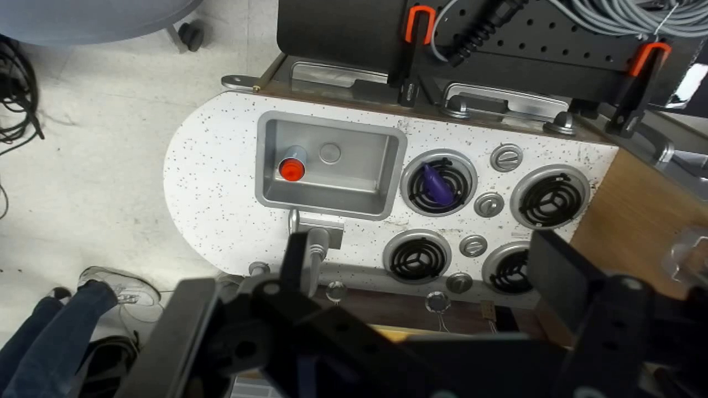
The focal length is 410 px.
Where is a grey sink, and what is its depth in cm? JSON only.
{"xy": [332, 210], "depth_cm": 75.4}
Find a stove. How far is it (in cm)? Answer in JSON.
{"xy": [459, 226], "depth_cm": 77.5}
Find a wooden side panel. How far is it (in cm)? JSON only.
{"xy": [636, 204], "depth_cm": 63.3}
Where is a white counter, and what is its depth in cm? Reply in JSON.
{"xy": [210, 177], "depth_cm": 73.3}
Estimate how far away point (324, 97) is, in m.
0.70
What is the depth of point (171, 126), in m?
1.23
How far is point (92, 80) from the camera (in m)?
1.17
